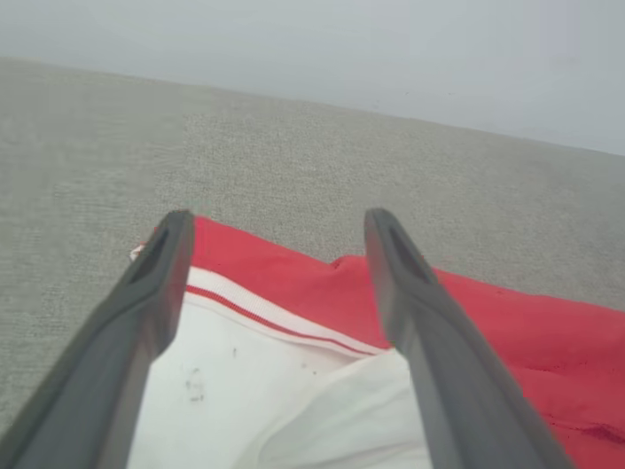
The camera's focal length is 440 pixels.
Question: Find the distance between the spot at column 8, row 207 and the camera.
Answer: About 24.5 cm

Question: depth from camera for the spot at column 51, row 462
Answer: About 5.6 cm

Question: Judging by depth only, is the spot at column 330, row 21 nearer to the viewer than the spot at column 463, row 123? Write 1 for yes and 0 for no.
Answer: 1

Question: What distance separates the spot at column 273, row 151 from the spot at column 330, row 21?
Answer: About 30.0 cm

